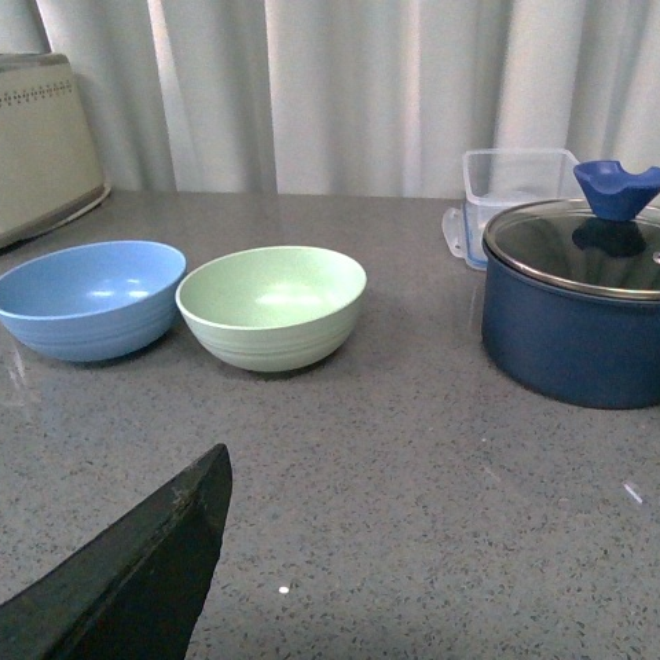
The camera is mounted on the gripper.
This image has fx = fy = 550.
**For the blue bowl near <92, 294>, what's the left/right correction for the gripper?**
Should be 10.5 inches to the left.

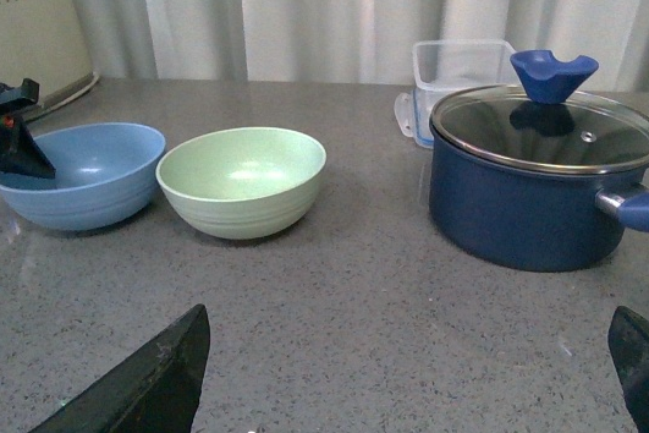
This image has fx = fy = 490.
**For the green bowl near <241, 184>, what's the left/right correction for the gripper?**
Should be 4.7 inches to the left.

